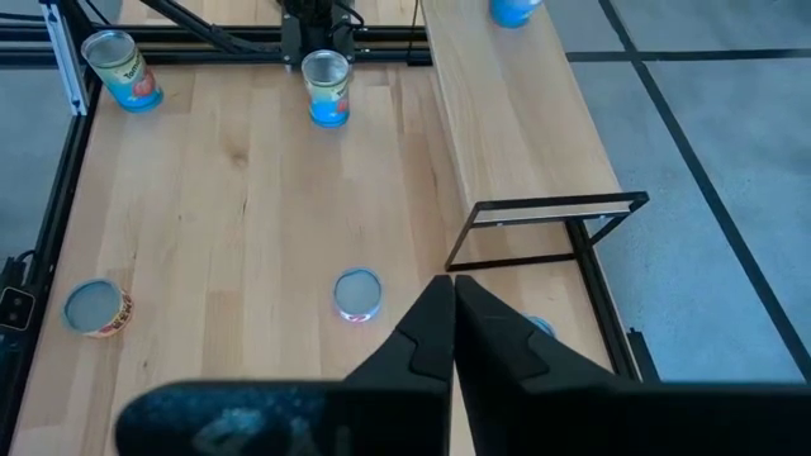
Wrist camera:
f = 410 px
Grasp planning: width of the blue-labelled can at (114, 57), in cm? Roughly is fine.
~7 centimetres
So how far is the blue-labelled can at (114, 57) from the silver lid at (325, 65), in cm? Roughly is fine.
~29 centimetres
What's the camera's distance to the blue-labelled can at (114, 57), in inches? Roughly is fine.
~23 inches
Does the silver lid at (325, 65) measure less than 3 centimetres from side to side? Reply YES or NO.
NO
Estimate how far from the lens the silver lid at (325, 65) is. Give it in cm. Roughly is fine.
~60 centimetres
